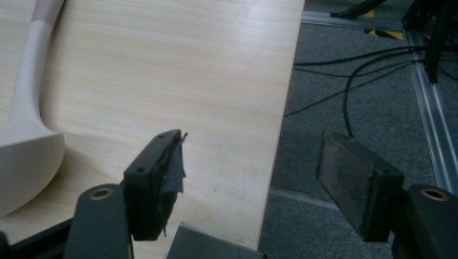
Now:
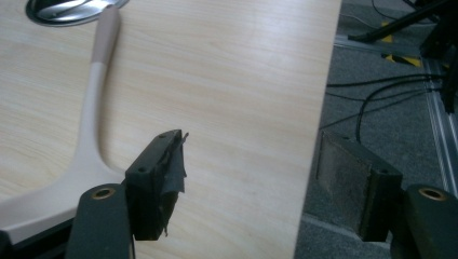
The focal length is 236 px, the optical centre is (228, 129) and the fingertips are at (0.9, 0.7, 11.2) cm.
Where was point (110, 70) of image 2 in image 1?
[57, 32]
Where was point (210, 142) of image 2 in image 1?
[170, 98]
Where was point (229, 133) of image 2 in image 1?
[192, 87]
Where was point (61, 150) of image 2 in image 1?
out of view
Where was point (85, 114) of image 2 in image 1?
[24, 77]
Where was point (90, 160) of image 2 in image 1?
[27, 125]
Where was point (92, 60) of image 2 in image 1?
[32, 19]
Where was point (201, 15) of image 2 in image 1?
out of view
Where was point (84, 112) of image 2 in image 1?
[22, 75]
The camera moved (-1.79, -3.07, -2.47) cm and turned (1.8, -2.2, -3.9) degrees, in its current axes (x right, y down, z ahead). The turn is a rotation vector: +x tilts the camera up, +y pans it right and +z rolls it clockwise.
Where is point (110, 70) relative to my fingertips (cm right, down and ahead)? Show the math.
In image 1: (57, 32)
Lens distortion: small
With the camera's turn undone = (57, 32) rotated by (-1.8, 2.2, 3.9) degrees = (79, 32)
Disparity in y = 32 - 70 = -38 px
Pixels from centre = 32 - 129 = -97 px
Depth = (focal length * move down - pixels from centre * move ahead) / disparity = (236 * (-3.07) - (-97) * (-2.47)) / (-38) = (-724.52 - 239.59) / (-38) = -964.11 / (-38) = 25.4 cm
Right of the camera = (x - centre x) * depth / focal length = (110 - 228) * 25.4 / 236 = -12.7 cm
Down from the camera = (y - centre y) * depth / focal length = (70 - 129) * 25.4 / 236 = -6.3 cm
Offset = (right, down, depth) - fingertips = (-12.7, -6.3, 25.4) - (0.9, 0.7, 11.2) = (-13.6, -7.0, 14.2) cm
Between the fingers? no
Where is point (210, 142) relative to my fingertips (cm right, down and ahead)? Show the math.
In image 1: (170, 98)
Lens distortion: small
With the camera's turn undone = (170, 98) rotated by (-1.8, 2.2, 3.9) degrees = (182, 102)
Disparity in y = 102 - 142 = -40 px
Pixels from centre = 102 - 129 = -27 px
Depth = (focal length * move down - pixels from centre * move ahead) / disparity = (236 * (-3.07) - (-27) * (-2.47)) / (-40) = (-724.52 - 66.69) / (-40) = -791.21 / (-40) = 19.8 cm
Right of the camera = (x - centre x) * depth / focal length = (210 - 228) * 19.8 / 236 = -1.5 cm
Down from the camera = (y - centre y) * depth / focal length = (142 - 129) * 19.8 / 236 = 1.1 cm
Offset = (right, down, depth) - fingertips = (-1.5, 1.1, 19.8) - (0.9, 0.7, 11.2) = (-2.4, 0.4, 8.6) cm
Between the fingers? no
